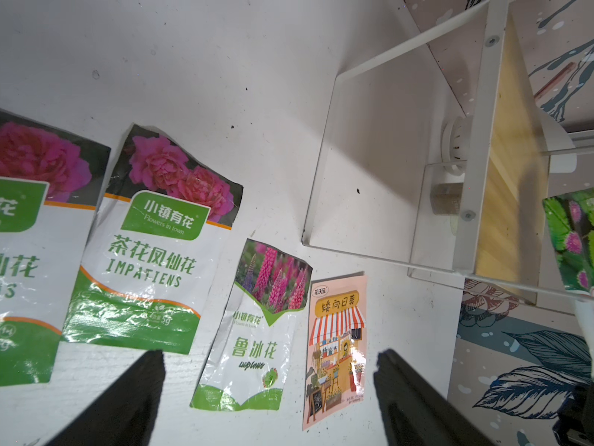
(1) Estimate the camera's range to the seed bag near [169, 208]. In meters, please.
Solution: Maybe 0.196 meters.
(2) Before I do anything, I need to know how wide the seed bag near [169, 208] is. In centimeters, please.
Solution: It's about 9.6 centimeters across.
